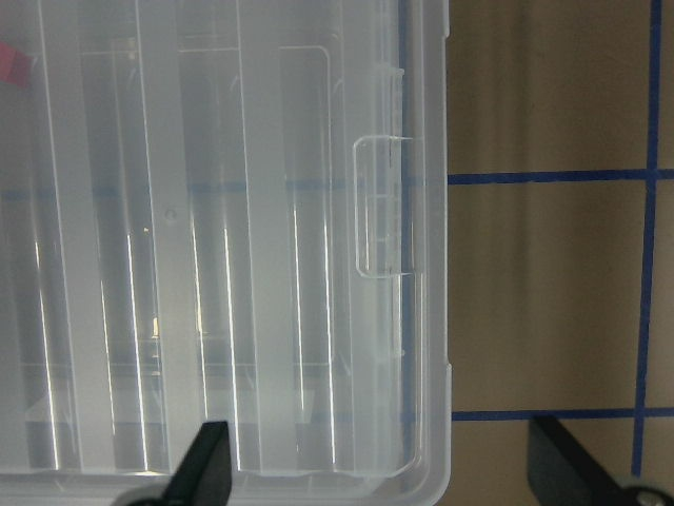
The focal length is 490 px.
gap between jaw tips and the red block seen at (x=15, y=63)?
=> 33.0 centimetres
